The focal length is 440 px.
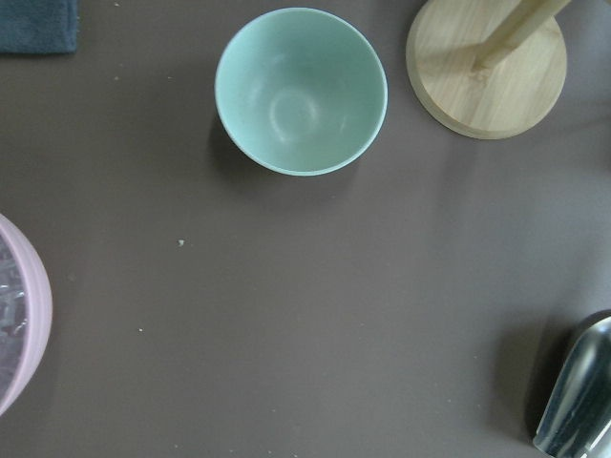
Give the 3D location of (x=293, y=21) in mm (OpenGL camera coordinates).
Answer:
(-11, 166, -356)

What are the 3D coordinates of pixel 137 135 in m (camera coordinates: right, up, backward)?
(-0.149, 0.082, -0.391)

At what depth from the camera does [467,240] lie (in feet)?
1.320

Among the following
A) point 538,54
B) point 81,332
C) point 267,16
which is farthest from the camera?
point 538,54

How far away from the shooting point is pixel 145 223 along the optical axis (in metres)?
0.386

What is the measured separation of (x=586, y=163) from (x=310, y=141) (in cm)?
26.2

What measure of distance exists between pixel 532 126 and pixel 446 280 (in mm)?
163

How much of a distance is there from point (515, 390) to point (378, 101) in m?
0.281

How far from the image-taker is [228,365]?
0.381 meters

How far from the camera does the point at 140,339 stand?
1.241ft

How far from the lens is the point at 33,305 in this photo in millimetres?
288

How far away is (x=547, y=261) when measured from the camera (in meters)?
0.405

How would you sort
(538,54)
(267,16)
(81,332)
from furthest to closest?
(538,54) > (81,332) > (267,16)

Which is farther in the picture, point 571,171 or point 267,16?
point 571,171

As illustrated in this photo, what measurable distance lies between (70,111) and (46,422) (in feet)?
0.876

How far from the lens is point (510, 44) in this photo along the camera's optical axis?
1.184ft

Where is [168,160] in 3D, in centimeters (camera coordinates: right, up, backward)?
(-12.2, 5.9, -39.1)

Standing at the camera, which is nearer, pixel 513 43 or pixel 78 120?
pixel 513 43

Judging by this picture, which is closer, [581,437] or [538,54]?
[581,437]

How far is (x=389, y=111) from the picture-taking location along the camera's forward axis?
0.407 metres

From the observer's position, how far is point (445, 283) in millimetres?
398

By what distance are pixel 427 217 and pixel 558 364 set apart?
7.03 inches

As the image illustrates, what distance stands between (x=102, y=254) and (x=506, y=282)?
36.0 centimetres
